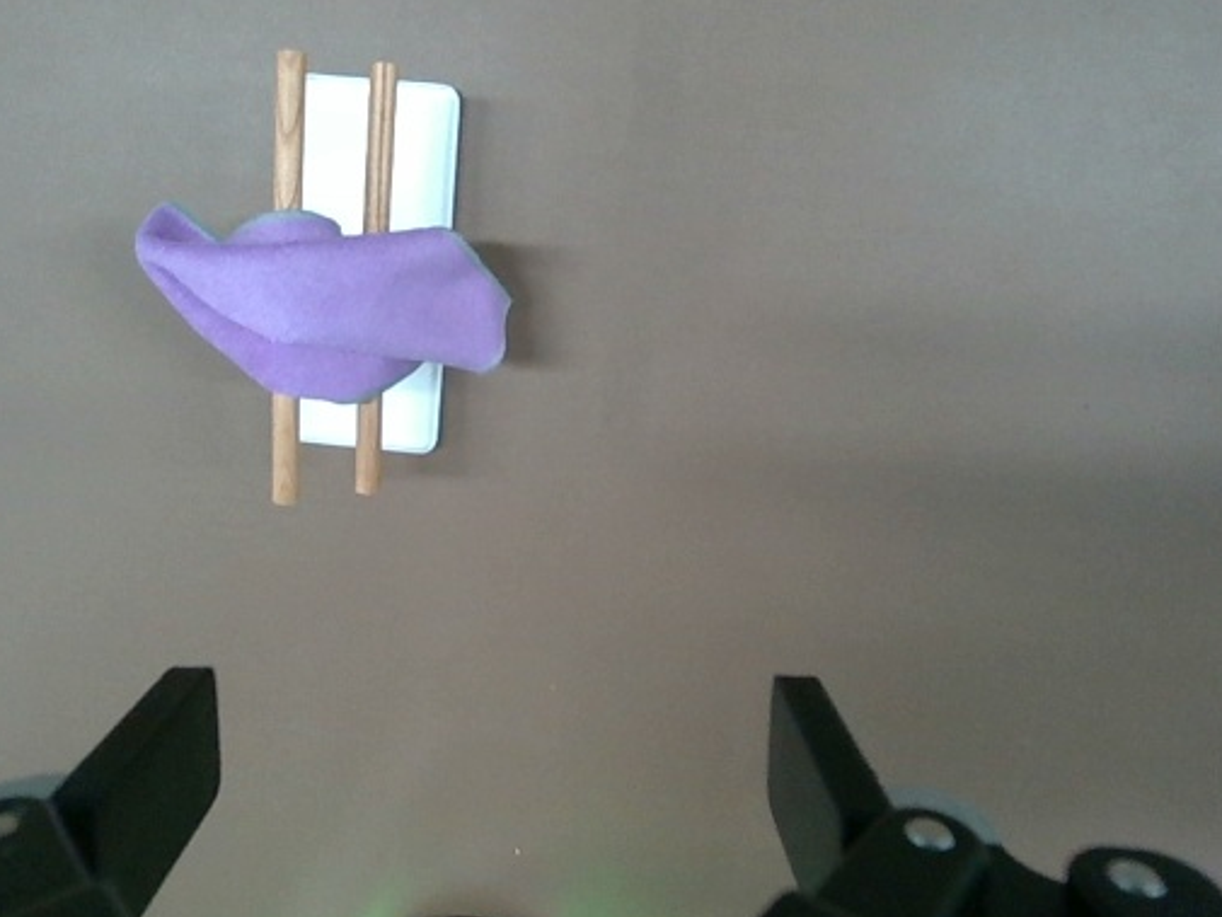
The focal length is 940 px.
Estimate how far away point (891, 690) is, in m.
0.65
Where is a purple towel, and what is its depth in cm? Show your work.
Position in the image: (320, 313)
Endpoints: (159, 286), (505, 329)
Apparent span = √((505 - 159)² + (329 - 286)²) = 349 px
Actual span ≈ 18.8 cm
Depth = focal length · actual span / apparent span = 940 · 18.8 / 349 = 50.6 cm
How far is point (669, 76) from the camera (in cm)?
58.7
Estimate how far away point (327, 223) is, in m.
0.49
